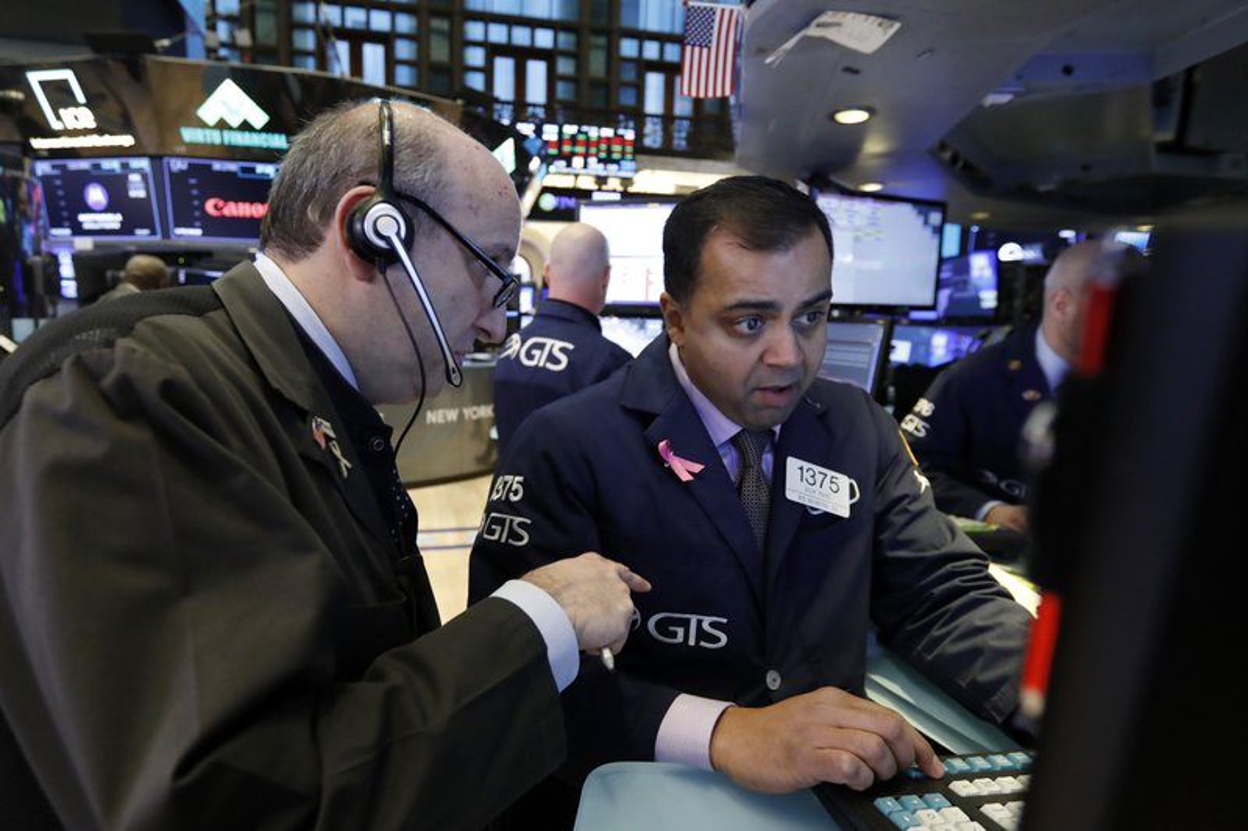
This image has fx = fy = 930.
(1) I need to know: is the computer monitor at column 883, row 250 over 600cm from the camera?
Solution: no
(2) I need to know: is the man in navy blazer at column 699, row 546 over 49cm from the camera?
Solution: yes
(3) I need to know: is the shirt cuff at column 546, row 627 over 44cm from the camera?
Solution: yes
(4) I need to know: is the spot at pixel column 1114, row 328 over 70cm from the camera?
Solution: no
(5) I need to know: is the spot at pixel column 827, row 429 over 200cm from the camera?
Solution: no
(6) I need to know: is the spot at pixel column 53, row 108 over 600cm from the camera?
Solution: no
